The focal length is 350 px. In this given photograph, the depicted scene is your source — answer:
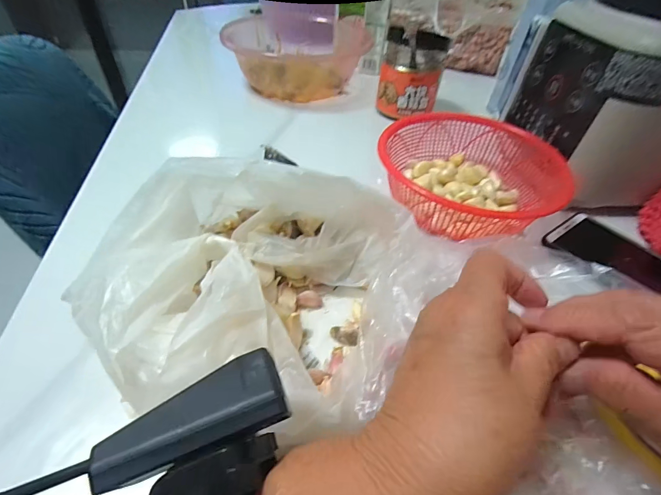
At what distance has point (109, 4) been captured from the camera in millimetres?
1335

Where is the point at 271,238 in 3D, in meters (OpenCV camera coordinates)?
(-0.042, -0.006, 0.247)

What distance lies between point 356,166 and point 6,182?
0.39m

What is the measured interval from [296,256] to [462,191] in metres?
0.21

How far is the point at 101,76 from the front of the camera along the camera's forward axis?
1.42 m

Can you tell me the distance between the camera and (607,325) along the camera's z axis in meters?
0.14

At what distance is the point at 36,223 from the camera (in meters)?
0.39

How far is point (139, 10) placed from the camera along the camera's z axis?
4.690 ft

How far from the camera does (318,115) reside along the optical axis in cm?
48.4

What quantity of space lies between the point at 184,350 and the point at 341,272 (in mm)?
132

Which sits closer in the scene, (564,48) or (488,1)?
(564,48)

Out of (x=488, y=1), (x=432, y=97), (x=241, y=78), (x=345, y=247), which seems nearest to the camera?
(x=345, y=247)

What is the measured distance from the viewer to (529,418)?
0.403ft

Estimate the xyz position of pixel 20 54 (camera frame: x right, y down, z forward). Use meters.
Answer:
(-0.396, -0.246, 0.448)

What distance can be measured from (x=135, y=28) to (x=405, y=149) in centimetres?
157.6

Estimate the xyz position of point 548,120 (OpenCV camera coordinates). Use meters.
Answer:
(0.222, -0.130, 0.358)

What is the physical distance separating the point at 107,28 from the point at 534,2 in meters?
1.54

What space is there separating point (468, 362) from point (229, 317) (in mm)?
123

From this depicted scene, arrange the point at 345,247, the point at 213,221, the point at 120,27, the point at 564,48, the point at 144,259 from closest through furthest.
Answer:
1. the point at 144,259
2. the point at 345,247
3. the point at 213,221
4. the point at 564,48
5. the point at 120,27

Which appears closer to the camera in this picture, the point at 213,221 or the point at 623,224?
the point at 213,221

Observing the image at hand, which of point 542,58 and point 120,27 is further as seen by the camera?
point 120,27

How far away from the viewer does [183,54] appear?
1.977 feet

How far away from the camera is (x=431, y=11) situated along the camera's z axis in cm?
63.0
